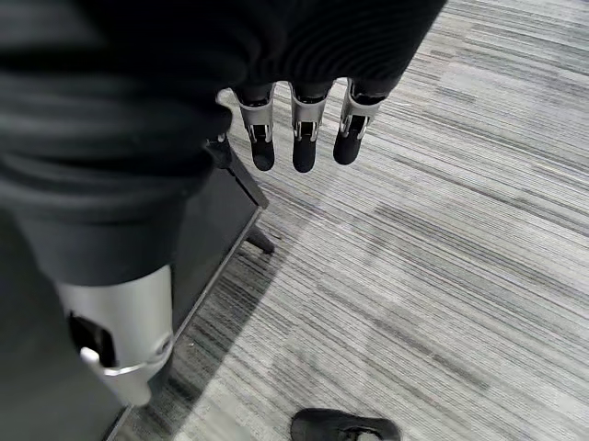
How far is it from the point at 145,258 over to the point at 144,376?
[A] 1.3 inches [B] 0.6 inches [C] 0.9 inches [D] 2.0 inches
A
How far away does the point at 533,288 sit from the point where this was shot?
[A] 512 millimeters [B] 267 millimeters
A
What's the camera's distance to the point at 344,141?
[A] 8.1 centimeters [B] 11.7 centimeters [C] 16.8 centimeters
C
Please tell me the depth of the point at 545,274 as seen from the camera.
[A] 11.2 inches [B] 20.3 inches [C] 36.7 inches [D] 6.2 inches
B
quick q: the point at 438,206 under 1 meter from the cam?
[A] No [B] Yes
B
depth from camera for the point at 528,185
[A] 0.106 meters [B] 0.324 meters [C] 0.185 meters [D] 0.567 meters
D
